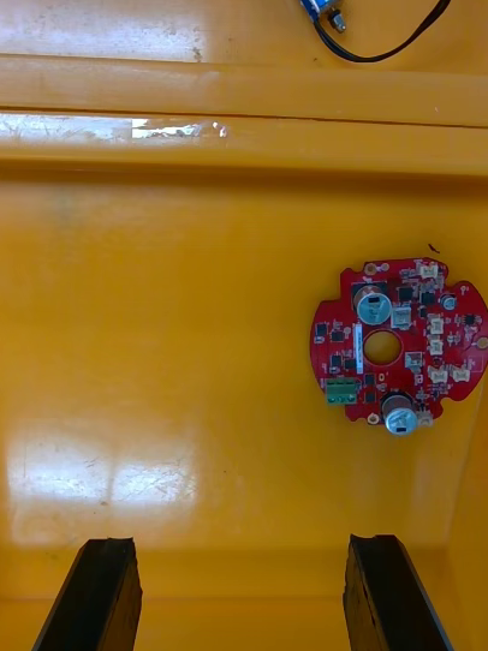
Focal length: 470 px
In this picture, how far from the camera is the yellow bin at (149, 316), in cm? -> Close to 24.3 centimetres.
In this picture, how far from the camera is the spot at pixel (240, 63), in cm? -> Close to 20.7 centimetres.
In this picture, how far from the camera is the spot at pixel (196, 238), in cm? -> Close to 23.1 centimetres.
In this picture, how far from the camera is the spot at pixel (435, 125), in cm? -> Close to 15.7 centimetres.
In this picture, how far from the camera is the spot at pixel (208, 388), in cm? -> Close to 25.8 centimetres.
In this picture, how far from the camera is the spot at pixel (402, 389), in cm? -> Close to 25.0 centimetres.
